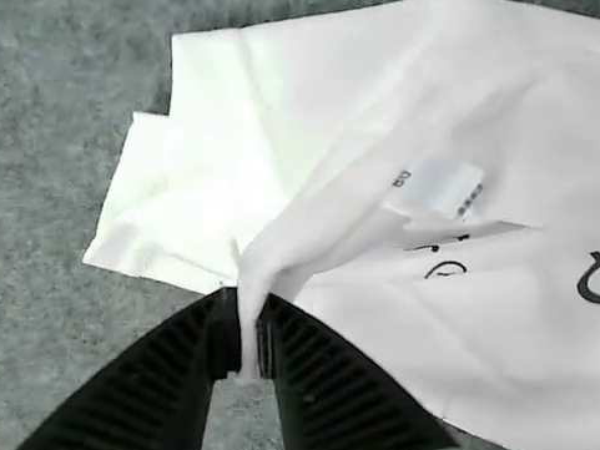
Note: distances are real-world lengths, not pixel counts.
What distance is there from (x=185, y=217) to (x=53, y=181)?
5.0 centimetres

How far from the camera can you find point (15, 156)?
18.2cm

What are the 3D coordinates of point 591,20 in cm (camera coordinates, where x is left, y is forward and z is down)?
(-7.7, 15.3, -5.4)

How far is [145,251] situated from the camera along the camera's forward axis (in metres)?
0.18

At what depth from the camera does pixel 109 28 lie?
16.8cm

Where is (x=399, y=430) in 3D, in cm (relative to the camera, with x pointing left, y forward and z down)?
(-1.5, 8.8, 3.1)

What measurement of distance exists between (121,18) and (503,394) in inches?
6.52

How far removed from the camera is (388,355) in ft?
0.60

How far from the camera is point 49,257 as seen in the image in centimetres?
19.6

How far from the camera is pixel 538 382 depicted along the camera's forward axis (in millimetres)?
182

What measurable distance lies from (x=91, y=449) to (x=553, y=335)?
5.59 inches

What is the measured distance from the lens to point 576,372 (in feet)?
0.59

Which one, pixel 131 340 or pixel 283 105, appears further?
pixel 131 340

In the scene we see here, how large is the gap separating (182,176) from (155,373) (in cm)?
8.4

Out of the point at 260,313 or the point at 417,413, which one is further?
the point at 260,313

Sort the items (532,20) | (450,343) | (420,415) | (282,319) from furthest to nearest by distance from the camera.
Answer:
(450,343) → (532,20) → (282,319) → (420,415)

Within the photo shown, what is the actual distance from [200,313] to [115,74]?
0.09 metres

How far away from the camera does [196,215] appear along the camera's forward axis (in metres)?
0.17

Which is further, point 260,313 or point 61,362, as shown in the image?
point 61,362

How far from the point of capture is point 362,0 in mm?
165

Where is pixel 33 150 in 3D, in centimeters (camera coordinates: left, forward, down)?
(8.8, 18.2, -2.5)

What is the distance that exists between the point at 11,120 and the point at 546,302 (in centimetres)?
17.5

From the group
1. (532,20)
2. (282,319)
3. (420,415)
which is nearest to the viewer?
(420,415)
